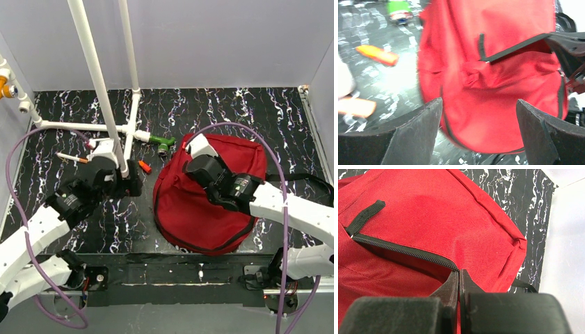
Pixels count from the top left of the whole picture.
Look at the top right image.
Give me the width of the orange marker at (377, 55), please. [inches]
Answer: 1 in
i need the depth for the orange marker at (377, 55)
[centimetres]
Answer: 26 cm
